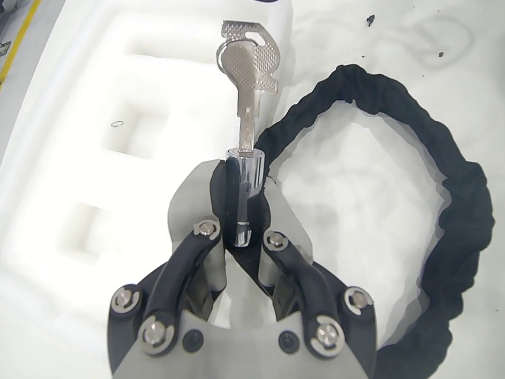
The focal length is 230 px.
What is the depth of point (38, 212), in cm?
18.5
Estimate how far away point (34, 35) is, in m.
1.38
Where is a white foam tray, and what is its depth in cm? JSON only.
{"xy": [73, 225], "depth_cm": 17.9}
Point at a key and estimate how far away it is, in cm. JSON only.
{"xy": [248, 62], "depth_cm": 10.0}
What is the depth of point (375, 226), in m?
0.16
